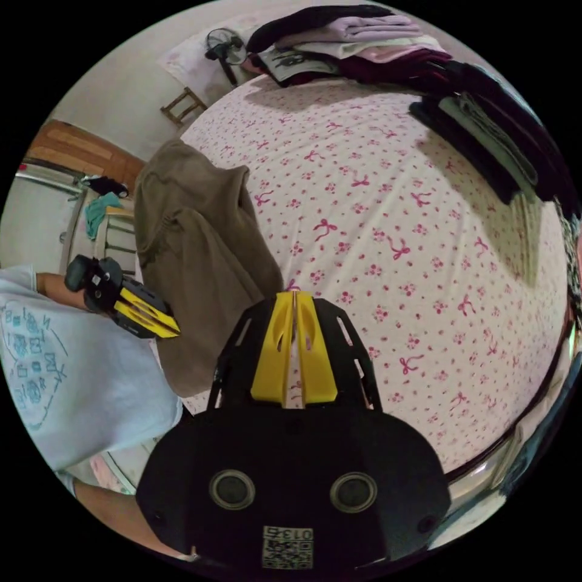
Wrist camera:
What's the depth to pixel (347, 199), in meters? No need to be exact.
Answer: ~0.20 meters.
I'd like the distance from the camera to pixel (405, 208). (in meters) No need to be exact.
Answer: ~0.18 meters.
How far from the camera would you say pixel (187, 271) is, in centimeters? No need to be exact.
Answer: ~25 centimeters.
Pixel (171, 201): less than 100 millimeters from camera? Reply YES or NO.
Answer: NO.
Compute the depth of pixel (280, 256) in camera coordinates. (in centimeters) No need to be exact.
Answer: ~22 centimeters.
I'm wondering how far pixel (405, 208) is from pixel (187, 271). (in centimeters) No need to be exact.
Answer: ~33 centimeters.
